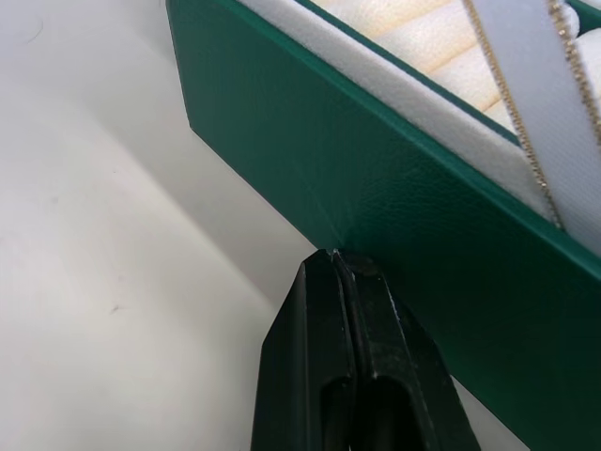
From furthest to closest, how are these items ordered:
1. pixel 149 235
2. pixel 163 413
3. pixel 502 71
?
pixel 149 235 > pixel 163 413 > pixel 502 71

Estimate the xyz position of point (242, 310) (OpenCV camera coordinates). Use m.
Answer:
(-0.016, 0.024, 0.104)

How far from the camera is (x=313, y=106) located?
8.0 centimetres

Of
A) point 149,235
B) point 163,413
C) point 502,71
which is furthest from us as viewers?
point 149,235

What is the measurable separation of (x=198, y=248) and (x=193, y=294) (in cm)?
1.5

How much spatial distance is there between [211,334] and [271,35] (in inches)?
2.98

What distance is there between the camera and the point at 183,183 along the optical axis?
0.404 feet

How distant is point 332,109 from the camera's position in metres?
0.08

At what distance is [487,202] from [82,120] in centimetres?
13.4

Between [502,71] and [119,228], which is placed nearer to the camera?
[502,71]

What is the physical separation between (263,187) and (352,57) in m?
0.06

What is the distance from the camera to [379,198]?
7.8 cm

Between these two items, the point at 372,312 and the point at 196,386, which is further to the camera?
the point at 196,386

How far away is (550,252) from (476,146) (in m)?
0.02

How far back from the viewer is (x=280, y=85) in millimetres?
84

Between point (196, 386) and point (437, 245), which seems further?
point (196, 386)

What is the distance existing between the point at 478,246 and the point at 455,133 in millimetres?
21

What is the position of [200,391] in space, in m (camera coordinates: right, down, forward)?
(-0.026, 0.042, 0.093)

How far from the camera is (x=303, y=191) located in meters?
0.10

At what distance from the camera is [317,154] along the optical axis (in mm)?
88

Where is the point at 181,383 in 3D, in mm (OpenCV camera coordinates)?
(-31, 41, 94)

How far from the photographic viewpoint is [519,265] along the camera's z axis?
0.06m

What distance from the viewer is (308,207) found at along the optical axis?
10.3 centimetres
